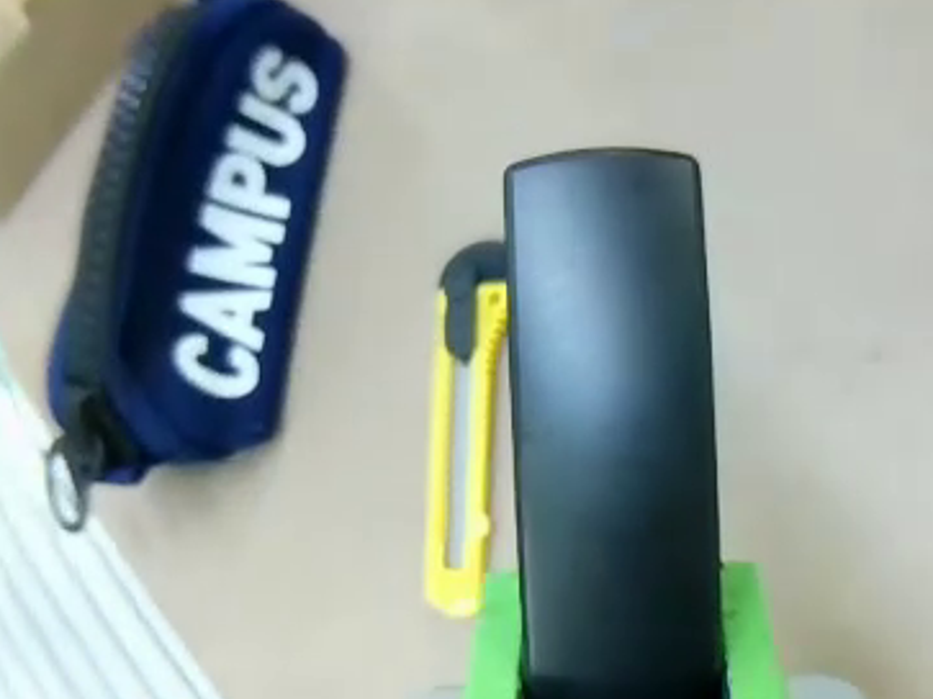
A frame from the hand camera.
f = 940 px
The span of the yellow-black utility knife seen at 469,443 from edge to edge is 2.6 centimetres.
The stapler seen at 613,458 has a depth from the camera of 12.3 centimetres.
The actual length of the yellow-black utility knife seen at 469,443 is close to 14.6 centimetres.
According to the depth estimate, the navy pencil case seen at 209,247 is 36.9 centimetres from the camera.
